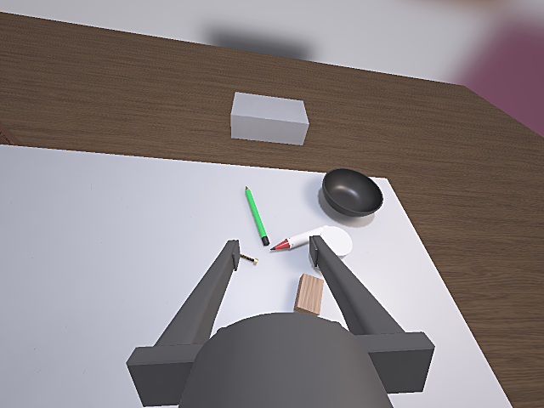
From the viewpoint of this photo, the bolt near <249, 258> is 12.8 in away.
The bowl near <351, 192> is farther from the camera than the block near <308, 295> by 6.8 in.
From the viewpoint of this photo, pixel <99, 104> is 80.9 in away.
The cylinder near <336, 242> is at a depth of 11.7 in.
Pixel <99, 104> and the marker near <299, 239> are 107.6 in apart.
The camera sees pixel <267, 101> at a depth of 81.2 in.
Looking through the camera, pixel <317, 294> is about 11.3 in away.
As the crow flies, the cylinder near <336, 242> to pixel <529, 224> is 107.2 in.
